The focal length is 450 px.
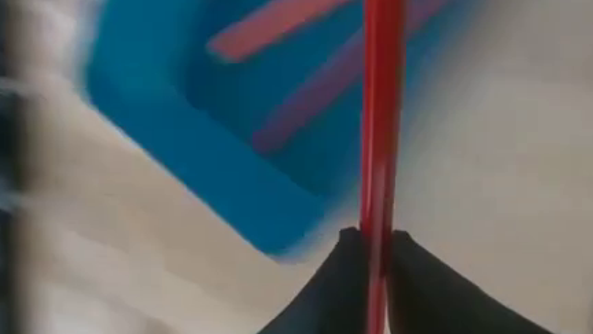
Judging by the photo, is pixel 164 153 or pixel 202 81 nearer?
pixel 164 153

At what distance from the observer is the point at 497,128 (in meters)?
0.23

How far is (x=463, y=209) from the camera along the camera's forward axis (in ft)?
0.79

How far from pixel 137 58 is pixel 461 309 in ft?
0.99

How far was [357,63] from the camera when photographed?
264mm

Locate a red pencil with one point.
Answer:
(380, 99)

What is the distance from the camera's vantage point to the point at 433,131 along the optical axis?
0.25m

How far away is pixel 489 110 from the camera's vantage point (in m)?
0.23

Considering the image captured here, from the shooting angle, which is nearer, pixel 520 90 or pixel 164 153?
pixel 520 90

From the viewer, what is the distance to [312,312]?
0.07 meters

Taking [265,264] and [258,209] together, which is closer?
[258,209]

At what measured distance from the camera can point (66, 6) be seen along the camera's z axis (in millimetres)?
396

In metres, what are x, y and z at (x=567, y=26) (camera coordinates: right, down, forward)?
(0.130, -0.067, 0.204)

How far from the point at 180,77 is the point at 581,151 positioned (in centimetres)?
26.5

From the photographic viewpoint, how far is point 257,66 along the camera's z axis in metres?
0.30

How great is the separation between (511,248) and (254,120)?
7.10 inches

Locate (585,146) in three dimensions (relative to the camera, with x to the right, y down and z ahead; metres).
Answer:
(0.141, -0.010, 0.206)

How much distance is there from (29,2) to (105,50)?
0.582ft
